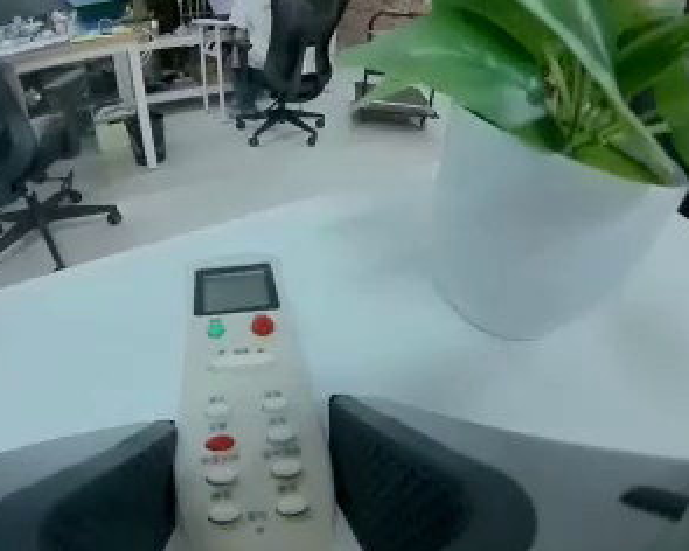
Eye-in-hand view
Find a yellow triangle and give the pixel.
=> There isn't a yellow triangle in this view.
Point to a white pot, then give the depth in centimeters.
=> (552, 236), 12 centimetres
